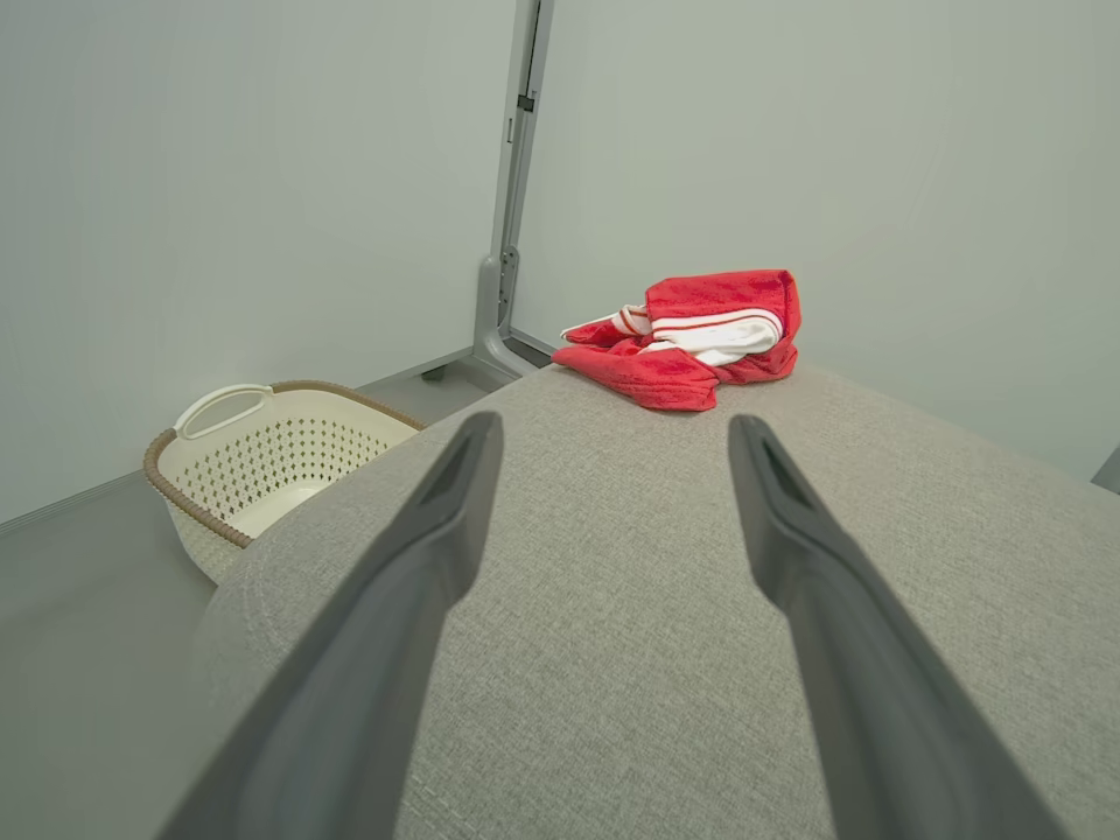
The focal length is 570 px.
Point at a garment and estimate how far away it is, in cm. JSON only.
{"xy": [714, 324], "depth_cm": 46.0}
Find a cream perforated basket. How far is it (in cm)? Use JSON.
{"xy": [237, 470], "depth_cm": 70.0}
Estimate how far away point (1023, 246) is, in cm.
67.8
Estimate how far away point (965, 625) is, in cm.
28.1
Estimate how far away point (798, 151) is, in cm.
77.5
